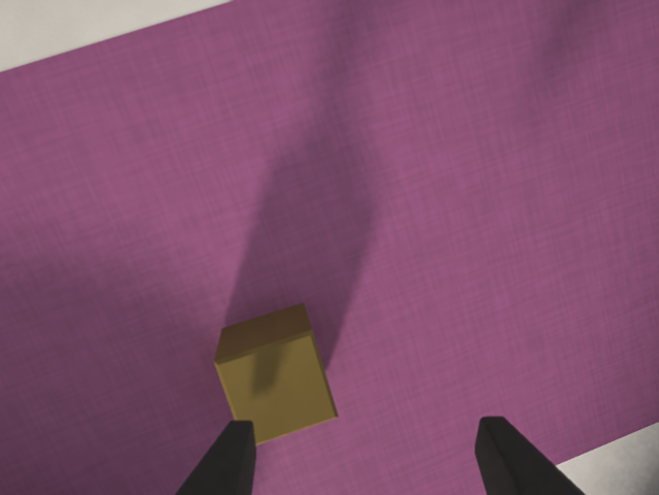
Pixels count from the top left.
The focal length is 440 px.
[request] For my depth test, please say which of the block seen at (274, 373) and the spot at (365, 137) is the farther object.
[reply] the spot at (365, 137)
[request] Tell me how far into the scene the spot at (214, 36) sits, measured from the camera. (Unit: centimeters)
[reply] 13.6 cm
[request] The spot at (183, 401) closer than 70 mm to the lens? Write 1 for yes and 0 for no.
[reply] 0
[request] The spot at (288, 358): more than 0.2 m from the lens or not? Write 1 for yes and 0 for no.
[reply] 0
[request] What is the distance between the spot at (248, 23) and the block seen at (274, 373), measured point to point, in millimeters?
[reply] 106 mm
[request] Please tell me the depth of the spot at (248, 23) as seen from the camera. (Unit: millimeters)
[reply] 137 mm
